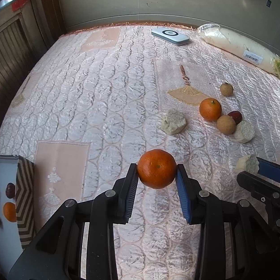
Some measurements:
The span of the orange mandarin at [157, 168] from edge to edge is 0.03 m.
Looking at the red date at [236, 116] and the orange mandarin at [157, 168], what sits nearer the lens is the orange mandarin.
